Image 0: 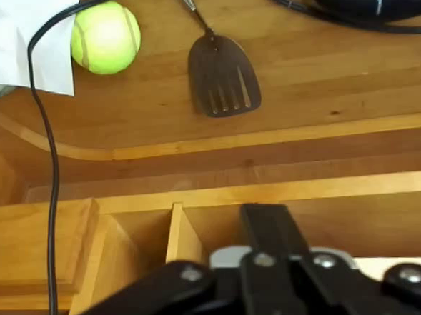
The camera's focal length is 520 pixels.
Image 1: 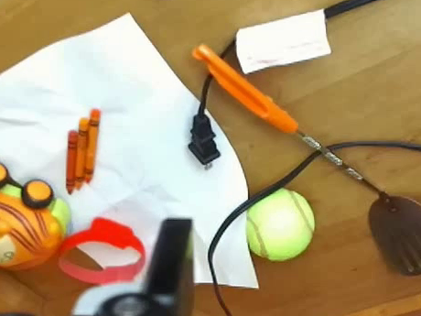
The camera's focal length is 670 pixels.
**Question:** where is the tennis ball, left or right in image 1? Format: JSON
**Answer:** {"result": "right"}

